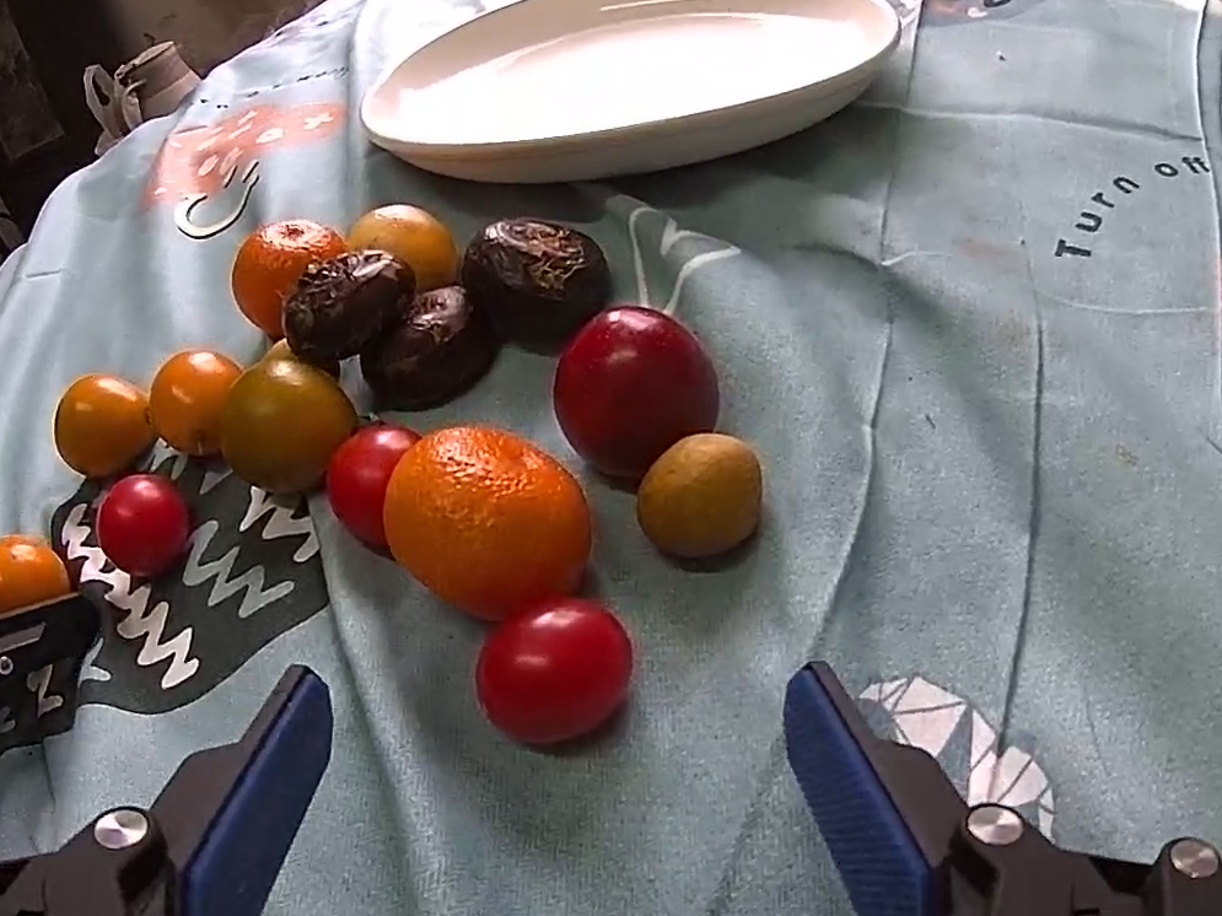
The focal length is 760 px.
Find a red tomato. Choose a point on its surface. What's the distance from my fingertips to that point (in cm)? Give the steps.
Where the fingertips would meet: at (566, 688), depth ≈ 12.9 cm
Red tomato: at (554, 668), depth ≈ 13.4 cm
Ahead = object depth − fingertip depth = 13.4 − 12.9 = 0.5 cm
Right of the fingertips ≈ -0.2 cm
Down from the fingertips ≈ -0.2 cm
Total distance = √(ahead² + right² + down²) = √(0.5² + (-0.2)² + (-0.2)²) = 0.6 cm
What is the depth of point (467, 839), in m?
0.127
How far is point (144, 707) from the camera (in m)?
0.172
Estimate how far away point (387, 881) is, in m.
0.132
